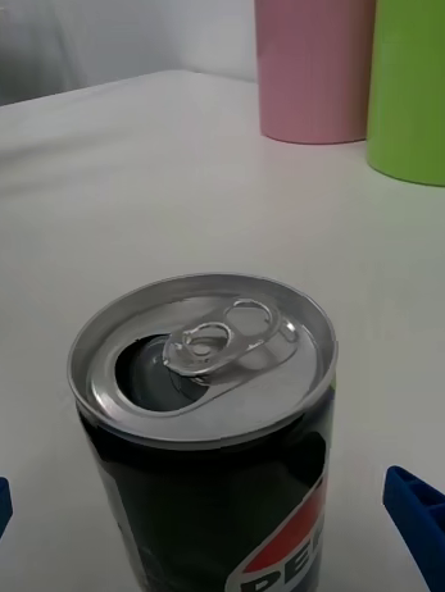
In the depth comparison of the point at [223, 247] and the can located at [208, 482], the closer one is the can located at [208, 482].
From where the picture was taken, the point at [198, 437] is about eight centimetres away.
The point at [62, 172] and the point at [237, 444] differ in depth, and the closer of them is the point at [237, 444].
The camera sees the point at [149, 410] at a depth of nine centimetres.
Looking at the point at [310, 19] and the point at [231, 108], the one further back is the point at [231, 108].
